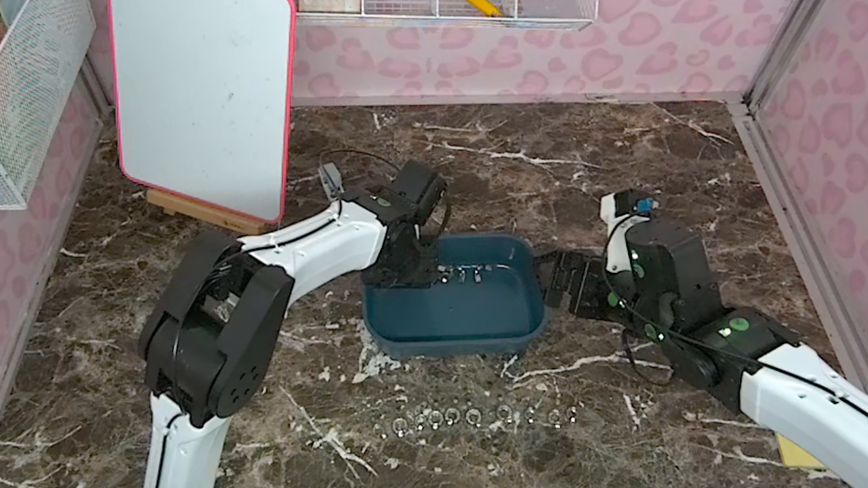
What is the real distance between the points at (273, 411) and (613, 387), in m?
0.446
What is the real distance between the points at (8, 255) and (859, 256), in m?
1.264
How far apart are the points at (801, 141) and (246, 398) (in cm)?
103.1
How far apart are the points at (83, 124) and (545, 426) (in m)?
0.920
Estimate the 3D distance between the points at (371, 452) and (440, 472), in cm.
8.8
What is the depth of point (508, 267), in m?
0.997
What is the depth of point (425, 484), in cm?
82.5
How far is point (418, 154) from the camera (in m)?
1.159
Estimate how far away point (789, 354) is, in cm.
56.2
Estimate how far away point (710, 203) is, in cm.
108.6
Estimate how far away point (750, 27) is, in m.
1.161
